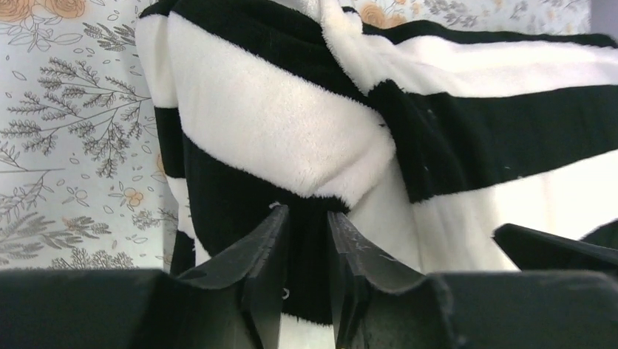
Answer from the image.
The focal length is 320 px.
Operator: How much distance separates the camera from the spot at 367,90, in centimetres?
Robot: 17.1 centimetres
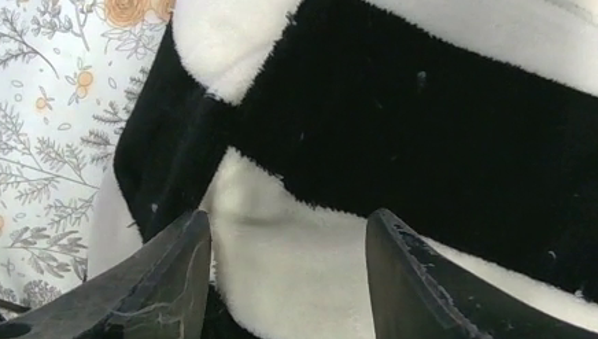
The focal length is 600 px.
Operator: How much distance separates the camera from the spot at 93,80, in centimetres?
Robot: 43.6 centimetres
